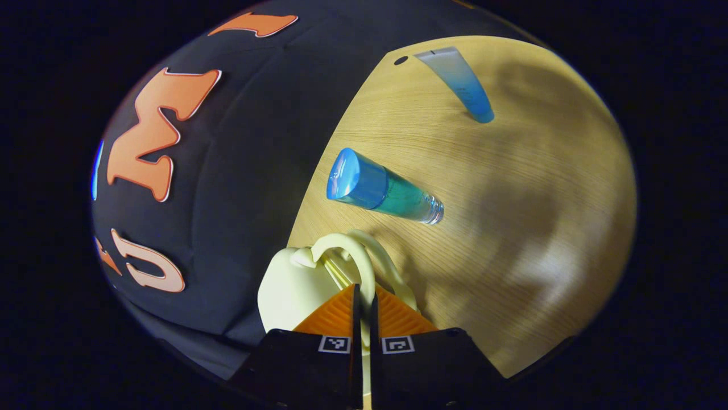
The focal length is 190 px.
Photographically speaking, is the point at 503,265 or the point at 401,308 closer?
the point at 401,308

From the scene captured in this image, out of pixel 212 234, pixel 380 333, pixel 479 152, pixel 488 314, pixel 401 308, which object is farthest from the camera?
pixel 212 234

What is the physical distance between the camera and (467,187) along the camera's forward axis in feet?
0.654

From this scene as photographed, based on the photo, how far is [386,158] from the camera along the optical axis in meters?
0.323

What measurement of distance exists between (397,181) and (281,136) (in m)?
0.415

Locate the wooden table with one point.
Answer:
[511, 171]

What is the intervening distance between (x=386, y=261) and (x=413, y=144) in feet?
0.699

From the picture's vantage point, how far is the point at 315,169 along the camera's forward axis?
0.526 m

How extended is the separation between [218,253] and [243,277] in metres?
0.151

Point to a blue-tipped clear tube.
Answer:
(460, 86)

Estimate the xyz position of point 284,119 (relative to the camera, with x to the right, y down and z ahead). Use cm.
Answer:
(-20.9, -26.9, 39.3)

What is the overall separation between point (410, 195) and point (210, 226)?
524 millimetres

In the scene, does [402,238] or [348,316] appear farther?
[402,238]

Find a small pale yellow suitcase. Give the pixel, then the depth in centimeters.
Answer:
[290,285], 18.2 centimeters

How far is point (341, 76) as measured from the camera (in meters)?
0.388

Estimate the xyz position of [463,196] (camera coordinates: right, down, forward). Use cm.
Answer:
(12.5, -1.9, 20.2)

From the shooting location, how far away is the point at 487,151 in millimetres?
181

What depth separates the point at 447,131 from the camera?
226 mm

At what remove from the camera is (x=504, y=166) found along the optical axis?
0.532 ft

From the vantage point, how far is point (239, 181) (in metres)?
0.393
